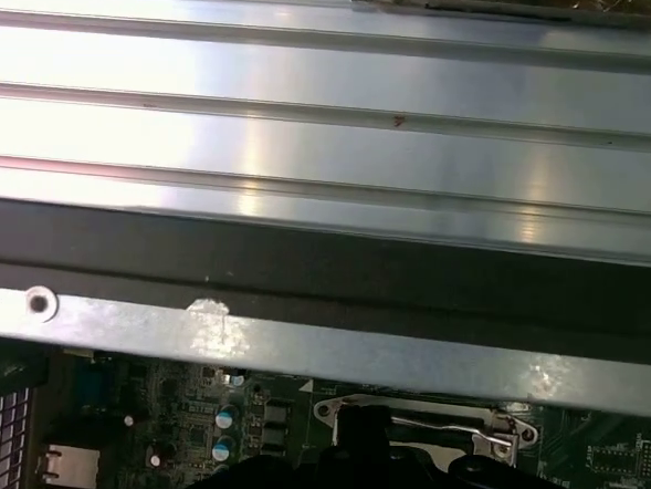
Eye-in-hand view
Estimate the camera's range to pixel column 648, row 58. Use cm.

22.6

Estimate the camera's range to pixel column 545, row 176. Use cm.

23.0

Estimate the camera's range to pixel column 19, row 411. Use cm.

17.2

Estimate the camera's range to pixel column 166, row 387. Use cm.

21.1

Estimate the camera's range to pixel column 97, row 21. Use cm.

24.0

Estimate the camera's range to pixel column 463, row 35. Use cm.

23.3

